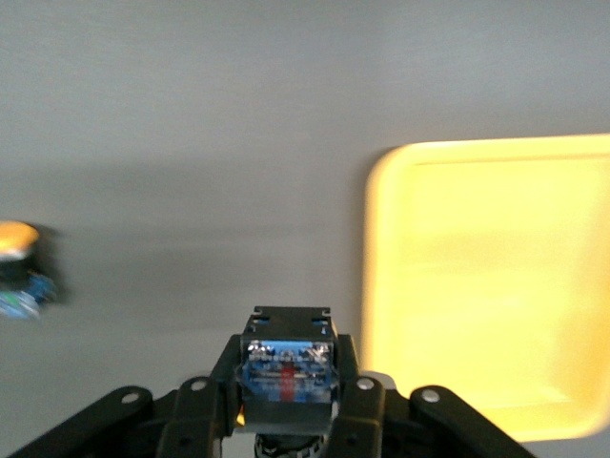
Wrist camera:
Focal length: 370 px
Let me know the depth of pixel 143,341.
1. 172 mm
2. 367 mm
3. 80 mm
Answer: 2
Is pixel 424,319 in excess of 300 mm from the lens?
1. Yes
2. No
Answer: 1
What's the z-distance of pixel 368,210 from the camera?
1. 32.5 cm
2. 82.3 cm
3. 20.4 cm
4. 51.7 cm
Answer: 1
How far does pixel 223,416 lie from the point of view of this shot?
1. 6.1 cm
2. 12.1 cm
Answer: 2
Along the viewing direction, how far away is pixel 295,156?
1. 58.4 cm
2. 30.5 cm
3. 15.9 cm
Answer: 2
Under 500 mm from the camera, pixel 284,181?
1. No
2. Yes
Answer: 2
